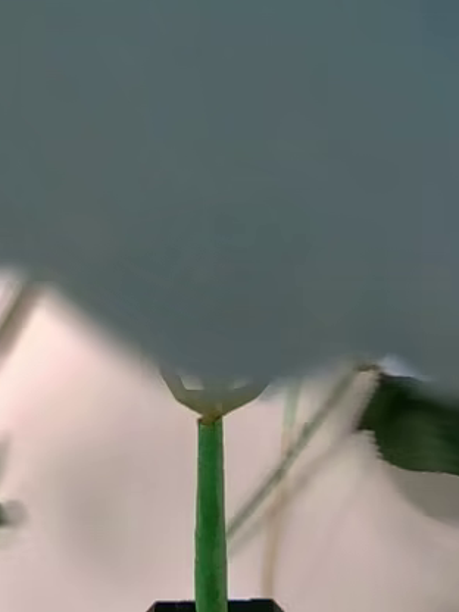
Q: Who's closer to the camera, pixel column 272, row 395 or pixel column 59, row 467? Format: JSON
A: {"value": "pixel column 272, row 395"}
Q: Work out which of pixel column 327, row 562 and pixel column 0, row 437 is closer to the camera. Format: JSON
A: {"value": "pixel column 327, row 562"}
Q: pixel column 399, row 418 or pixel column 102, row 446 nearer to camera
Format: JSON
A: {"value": "pixel column 399, row 418"}
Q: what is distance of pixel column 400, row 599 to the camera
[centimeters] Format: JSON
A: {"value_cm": 33.3}
